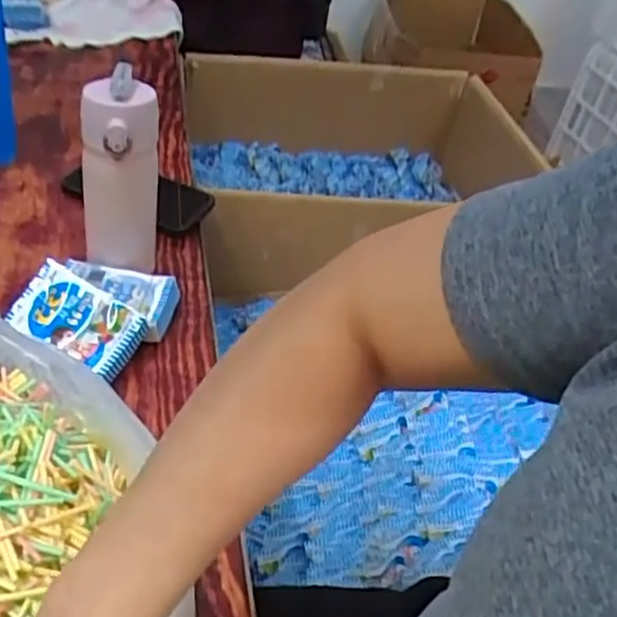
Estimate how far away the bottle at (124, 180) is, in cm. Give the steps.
Edges: (119, 62), (119, 268)
True size: about 19.2 cm
Apparent size = 268 - 62 = 206 px
Focal length: about 710 px
Depth = focal length * true size / apparent size = 710 * 19.2 / 206 = 66.2 cm
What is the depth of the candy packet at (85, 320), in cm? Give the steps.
Edges: (25, 288), (132, 356)
True size: about 10.9 cm
Apparent size = sqrt((132 - 25)^2 + (356 - 288)^2) = 127 px
Depth = focal length * true size / apparent size = 710 * 10.9 / 127 = 60.9 cm
